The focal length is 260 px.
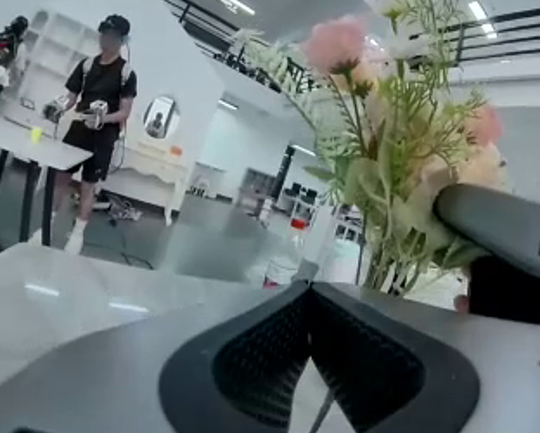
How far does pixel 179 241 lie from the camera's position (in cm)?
308.8

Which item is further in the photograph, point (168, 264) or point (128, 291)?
point (168, 264)

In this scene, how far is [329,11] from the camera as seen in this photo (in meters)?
5.158

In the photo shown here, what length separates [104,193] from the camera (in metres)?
3.188

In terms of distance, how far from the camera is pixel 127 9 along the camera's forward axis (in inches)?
100.93

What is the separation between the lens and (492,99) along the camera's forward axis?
1.910 meters

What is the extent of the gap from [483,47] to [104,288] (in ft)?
13.284

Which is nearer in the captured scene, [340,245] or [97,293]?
[97,293]

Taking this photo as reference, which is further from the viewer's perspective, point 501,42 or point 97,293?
point 501,42

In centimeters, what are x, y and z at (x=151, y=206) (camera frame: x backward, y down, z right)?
(-366.8, -9.3, -168.7)

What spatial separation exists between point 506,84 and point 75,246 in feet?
13.645

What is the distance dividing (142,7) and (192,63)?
3.379ft

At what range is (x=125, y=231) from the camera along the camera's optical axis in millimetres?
2674

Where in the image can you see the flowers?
[398,130]

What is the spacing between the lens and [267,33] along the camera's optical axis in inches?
309.70

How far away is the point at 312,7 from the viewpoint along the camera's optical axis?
577.6 cm

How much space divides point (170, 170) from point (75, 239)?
5.295 feet

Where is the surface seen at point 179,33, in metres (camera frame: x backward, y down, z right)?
(-2.968, -2.408, -1.330)
